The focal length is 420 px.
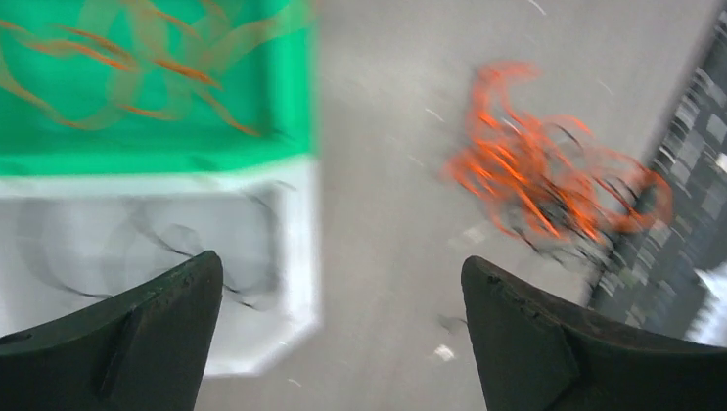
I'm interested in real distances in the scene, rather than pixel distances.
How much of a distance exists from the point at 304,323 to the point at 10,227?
7.08 inches

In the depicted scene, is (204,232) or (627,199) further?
(627,199)

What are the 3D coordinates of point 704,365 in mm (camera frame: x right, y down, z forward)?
(39, 18, 50)

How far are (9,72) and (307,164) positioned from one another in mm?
174

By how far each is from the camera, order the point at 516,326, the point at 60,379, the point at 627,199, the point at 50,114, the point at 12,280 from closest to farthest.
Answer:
the point at 60,379 → the point at 516,326 → the point at 12,280 → the point at 50,114 → the point at 627,199

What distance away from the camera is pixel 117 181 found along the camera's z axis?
0.652 feet

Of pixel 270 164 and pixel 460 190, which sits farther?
pixel 460 190

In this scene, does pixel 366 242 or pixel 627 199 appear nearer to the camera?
pixel 366 242

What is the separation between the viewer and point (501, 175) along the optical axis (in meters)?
0.314

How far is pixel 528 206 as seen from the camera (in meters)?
0.326

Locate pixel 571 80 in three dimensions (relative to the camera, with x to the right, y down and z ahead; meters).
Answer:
(0.145, -0.087, 0.300)

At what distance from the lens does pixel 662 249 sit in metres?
0.355

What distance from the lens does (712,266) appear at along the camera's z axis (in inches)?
14.40

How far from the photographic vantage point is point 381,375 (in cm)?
35.5

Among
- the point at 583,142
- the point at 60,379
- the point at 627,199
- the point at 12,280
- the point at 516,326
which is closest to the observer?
the point at 60,379

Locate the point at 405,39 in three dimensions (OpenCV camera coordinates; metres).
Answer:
(0.027, -0.107, 0.275)

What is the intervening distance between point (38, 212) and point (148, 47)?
12.0 centimetres

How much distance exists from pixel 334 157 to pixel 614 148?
0.691 feet

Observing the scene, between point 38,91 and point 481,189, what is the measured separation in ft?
0.976

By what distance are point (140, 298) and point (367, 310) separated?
25.1 cm

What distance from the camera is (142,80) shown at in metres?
0.255

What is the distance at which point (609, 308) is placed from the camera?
36.7 cm

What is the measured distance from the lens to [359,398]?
14.15 inches
